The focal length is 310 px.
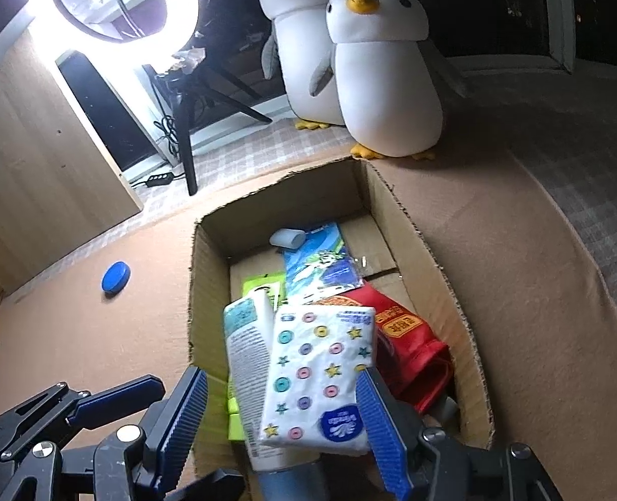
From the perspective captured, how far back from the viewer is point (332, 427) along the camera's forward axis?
0.123 metres

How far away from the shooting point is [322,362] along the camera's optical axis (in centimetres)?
14.2

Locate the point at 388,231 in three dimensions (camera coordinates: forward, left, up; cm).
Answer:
(26.3, -6.9, 1.7)

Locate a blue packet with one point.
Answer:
(319, 260)

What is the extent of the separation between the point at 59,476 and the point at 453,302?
0.194 m

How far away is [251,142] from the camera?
49.4cm

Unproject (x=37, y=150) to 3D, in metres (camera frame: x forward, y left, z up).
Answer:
(0.364, 0.454, 0.197)

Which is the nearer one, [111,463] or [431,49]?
[111,463]

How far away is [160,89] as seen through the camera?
1.479 ft

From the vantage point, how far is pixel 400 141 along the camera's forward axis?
31.9 cm

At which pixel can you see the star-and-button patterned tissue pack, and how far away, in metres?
(319, 376), 0.138 metres

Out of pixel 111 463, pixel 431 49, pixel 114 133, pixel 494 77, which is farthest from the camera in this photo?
pixel 114 133

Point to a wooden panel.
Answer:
(26,169)

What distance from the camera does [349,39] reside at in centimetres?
25.8

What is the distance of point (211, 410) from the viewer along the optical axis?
0.601 ft

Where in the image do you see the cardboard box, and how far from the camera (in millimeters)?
(202, 295), 243 millimeters

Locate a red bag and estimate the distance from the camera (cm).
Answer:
(410, 342), 17.8 cm

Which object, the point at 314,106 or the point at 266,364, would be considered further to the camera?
the point at 314,106

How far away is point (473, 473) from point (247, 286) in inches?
9.69

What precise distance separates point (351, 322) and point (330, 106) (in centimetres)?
34.5

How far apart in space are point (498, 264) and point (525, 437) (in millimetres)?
144

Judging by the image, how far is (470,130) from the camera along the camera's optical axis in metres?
0.357

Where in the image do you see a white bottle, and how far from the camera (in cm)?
[245,347], 18.1 cm
